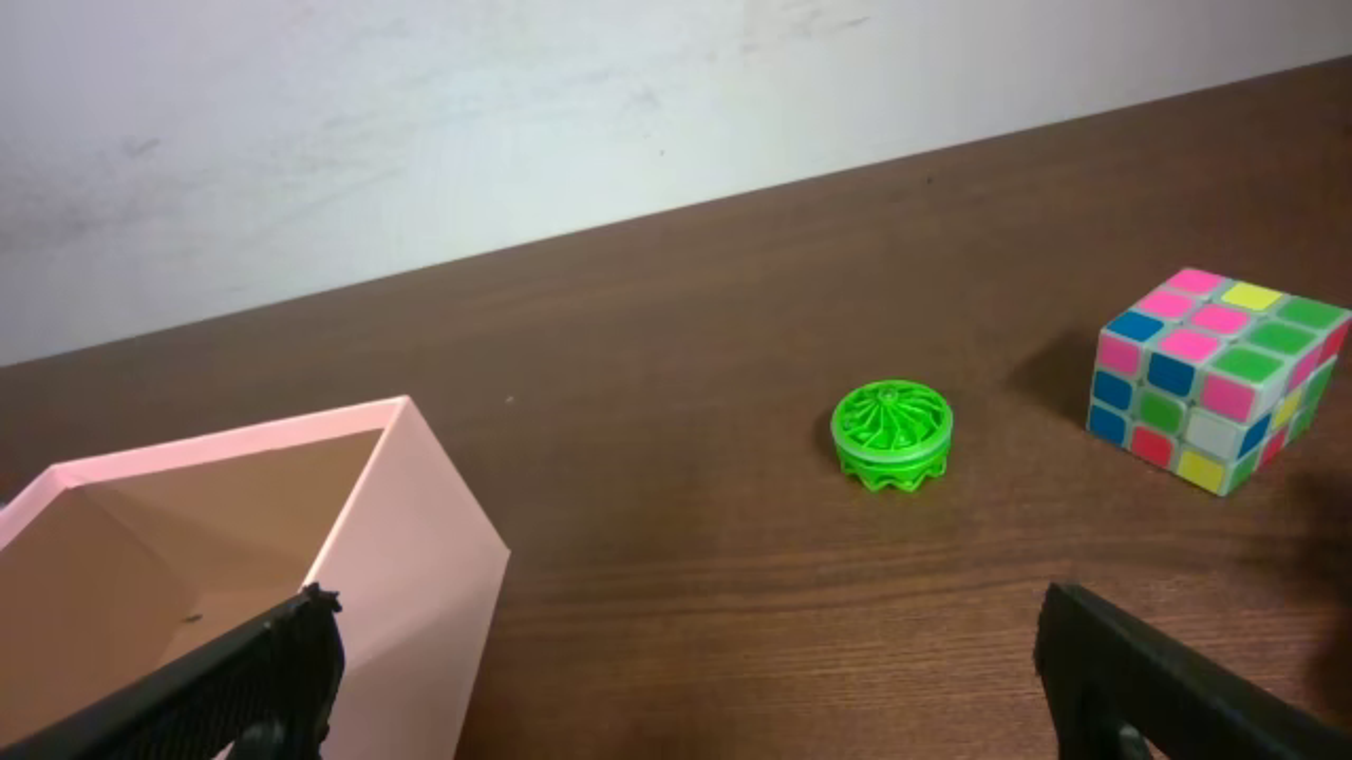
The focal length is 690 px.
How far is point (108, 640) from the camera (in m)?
0.313
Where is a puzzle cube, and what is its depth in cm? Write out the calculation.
Position in the image: (1217, 355)
Endpoints: (1100, 333), (1312, 413)
Size in the image = √((1312 − 1100)² + (413 − 333)²) = 227 px
True size ≈ 8.4 cm
Distance = focal length × true size / size in the image = 690 × 8.4 / 227 = 25.5 cm
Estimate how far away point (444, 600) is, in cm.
26.8
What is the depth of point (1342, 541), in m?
0.235
